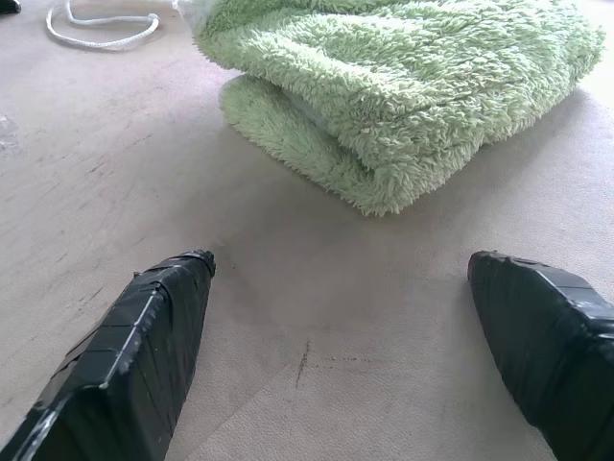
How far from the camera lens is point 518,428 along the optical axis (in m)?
0.077

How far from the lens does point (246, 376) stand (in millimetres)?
90

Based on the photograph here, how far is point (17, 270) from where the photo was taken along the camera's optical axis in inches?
4.42

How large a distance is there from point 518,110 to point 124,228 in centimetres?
12.4

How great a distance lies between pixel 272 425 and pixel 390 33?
0.108 metres

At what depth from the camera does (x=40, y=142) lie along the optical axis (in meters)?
0.152

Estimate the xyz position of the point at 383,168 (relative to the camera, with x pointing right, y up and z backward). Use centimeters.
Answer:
(2.1, 1.6, -9.6)

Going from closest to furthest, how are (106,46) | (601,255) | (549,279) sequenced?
(549,279), (601,255), (106,46)

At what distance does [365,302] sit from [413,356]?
18 millimetres

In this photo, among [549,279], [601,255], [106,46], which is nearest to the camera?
[549,279]

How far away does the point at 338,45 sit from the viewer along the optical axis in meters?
0.112

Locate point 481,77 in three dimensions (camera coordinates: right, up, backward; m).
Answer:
(0.048, 0.041, -0.100)

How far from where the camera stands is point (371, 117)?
92 mm

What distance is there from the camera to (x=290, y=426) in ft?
0.271

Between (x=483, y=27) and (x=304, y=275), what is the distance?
89 millimetres

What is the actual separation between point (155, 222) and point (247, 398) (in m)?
0.065

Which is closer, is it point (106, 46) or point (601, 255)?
point (601, 255)

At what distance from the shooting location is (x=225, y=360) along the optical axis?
3.63 inches

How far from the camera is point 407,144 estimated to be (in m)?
0.091

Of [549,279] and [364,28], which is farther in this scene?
[364,28]

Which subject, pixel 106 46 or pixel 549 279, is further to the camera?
pixel 106 46

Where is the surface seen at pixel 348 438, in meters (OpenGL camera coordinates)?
(0.010, -0.044, -0.081)

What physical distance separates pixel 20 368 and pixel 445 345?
0.345 feet
